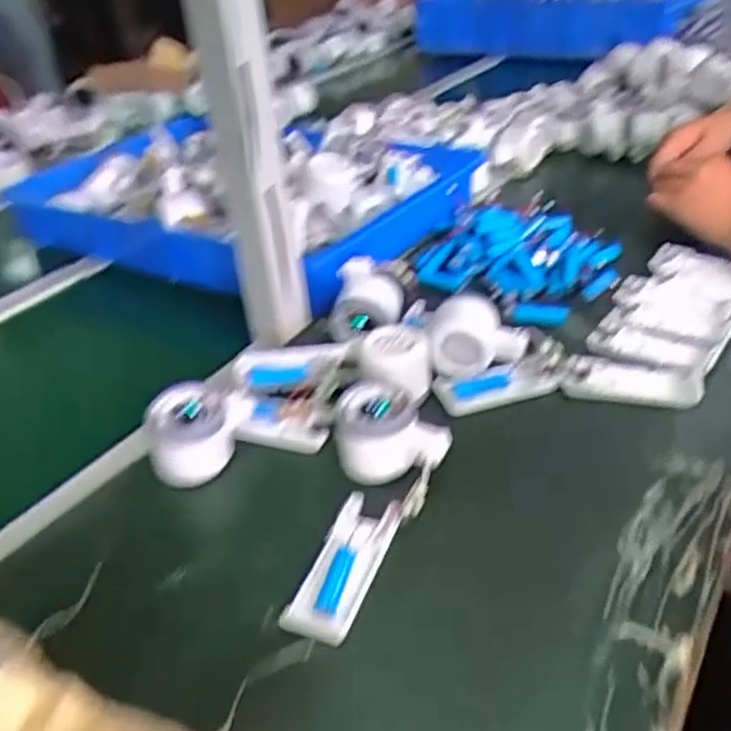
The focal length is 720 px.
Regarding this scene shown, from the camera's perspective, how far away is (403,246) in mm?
805

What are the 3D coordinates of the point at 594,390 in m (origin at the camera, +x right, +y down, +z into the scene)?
(0.189, 0.021, 0.592)

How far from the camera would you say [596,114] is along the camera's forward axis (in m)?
1.084

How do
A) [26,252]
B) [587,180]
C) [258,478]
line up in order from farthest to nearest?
[26,252]
[587,180]
[258,478]

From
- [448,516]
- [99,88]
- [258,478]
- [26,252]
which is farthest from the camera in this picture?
[99,88]

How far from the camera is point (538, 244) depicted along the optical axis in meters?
0.817

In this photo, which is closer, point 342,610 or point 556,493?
point 342,610

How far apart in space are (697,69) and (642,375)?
787mm

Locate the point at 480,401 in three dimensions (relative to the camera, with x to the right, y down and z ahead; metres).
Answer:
(0.096, 0.030, 0.600)

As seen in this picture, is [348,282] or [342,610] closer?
[342,610]

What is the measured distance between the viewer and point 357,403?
53.1 cm

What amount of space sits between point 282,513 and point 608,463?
0.278m

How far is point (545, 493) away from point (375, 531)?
20.7cm

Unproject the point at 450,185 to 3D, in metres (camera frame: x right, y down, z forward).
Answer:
(0.097, -0.208, 0.825)

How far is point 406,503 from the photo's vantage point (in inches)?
19.43

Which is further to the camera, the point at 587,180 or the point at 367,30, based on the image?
the point at 367,30

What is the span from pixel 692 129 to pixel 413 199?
328 millimetres

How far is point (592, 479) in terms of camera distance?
0.620m

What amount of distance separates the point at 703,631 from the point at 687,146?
60.2 cm

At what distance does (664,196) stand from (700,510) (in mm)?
405

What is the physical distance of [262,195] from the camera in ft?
2.014

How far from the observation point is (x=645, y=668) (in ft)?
1.290

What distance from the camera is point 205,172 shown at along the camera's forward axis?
0.842m
